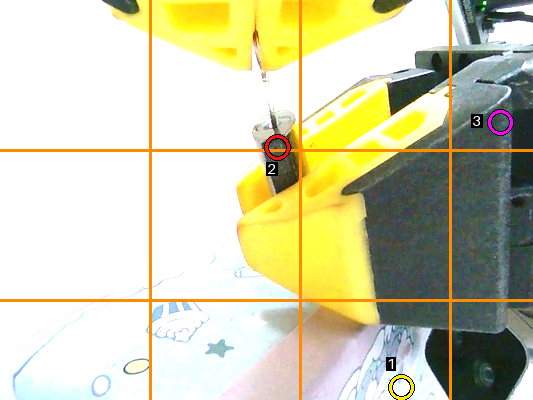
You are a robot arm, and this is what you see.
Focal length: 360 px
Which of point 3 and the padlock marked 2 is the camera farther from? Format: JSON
{"answer": "padlock marked 2"}
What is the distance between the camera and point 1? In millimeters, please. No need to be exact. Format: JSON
{"answer_mm": 139}
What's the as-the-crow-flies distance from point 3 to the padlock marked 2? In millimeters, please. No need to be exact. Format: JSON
{"answer_mm": 52}
